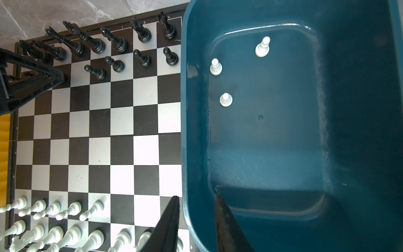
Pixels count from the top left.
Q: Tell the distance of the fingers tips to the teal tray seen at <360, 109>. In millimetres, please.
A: 163 millimetres
